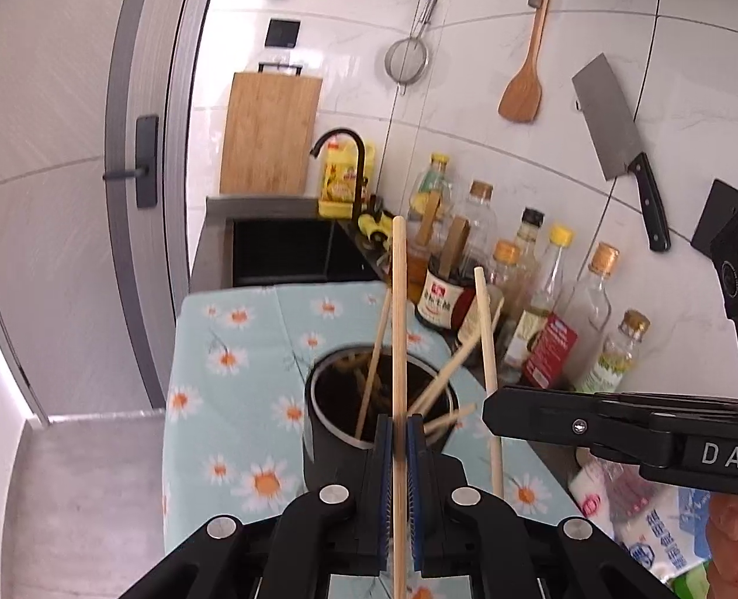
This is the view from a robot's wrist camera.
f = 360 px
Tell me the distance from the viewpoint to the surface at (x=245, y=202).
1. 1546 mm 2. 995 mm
2
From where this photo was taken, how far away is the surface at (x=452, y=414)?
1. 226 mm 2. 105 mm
1
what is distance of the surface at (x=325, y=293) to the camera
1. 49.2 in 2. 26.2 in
2
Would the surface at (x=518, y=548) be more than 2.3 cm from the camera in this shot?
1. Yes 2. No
1
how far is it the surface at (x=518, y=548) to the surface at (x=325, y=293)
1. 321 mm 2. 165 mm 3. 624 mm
3
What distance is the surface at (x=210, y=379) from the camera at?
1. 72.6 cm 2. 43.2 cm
2
